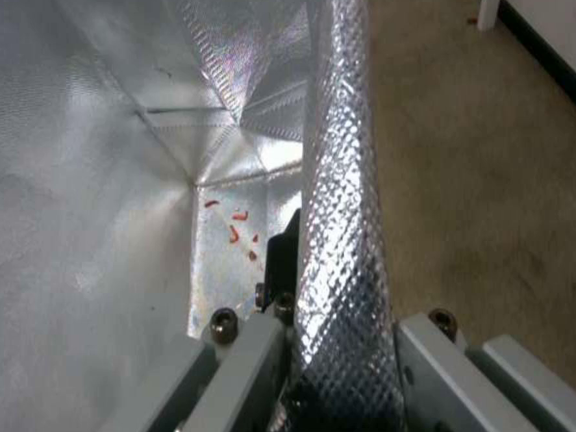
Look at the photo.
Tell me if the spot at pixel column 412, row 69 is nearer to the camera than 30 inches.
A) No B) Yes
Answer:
A) No
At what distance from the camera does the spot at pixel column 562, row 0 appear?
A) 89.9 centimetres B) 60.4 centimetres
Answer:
A) 89.9 centimetres
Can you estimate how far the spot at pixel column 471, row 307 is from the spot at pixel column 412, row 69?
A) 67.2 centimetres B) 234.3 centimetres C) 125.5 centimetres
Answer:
A) 67.2 centimetres
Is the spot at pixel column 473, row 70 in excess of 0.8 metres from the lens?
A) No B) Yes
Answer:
B) Yes
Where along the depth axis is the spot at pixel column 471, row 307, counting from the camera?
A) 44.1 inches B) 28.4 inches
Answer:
B) 28.4 inches
